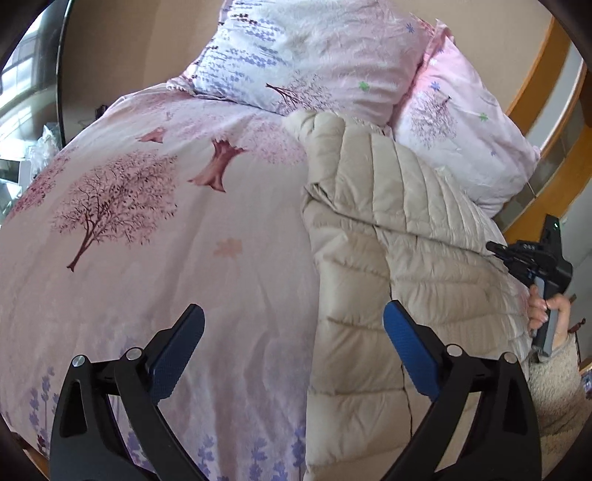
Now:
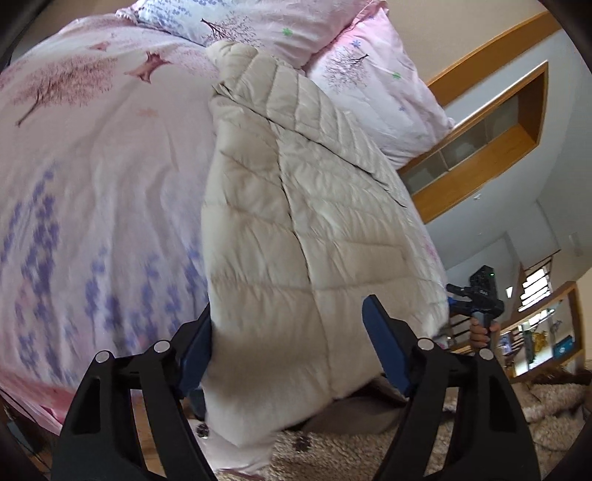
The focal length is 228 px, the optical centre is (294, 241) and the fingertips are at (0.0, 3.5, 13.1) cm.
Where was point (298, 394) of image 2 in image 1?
out of view
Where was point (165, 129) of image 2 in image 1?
[255, 273]
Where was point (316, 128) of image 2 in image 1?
[427, 221]
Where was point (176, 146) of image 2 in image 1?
[272, 299]
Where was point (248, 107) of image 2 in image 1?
[351, 218]
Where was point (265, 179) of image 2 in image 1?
[377, 330]
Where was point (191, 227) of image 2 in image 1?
[298, 405]
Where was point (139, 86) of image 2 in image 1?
[212, 200]
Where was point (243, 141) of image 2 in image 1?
[352, 292]
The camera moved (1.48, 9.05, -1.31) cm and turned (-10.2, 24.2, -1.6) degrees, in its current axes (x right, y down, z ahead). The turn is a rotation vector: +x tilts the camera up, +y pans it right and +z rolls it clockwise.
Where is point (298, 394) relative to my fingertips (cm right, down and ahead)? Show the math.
Match in image 1: out of view, so can't triangulate
Estimated depth ~ 11.6 cm
Right of the camera ~ 0.3 cm
Down from the camera ~ 9.3 cm
From the fingertips = (right, down, depth) - fingertips = (0.3, 9.3, 11.6) - (0.0, 3.5, 13.1) = (0.3, 5.8, -1.5) cm
Would the fingertips close on that exact spot? no
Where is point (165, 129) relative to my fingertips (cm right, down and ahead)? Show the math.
Match in image 1: (255, 273)
Lens distortion: too large to triangulate
Estimated depth ~ 15.9 cm
Right of the camera ~ -11.3 cm
Down from the camera ~ -9.9 cm
From the fingertips = (right, down, depth) - fingertips = (-11.3, -9.9, 15.9) - (0.0, 3.5, 13.1) = (-11.3, -13.4, 2.8) cm
Would the fingertips close on that exact spot? no
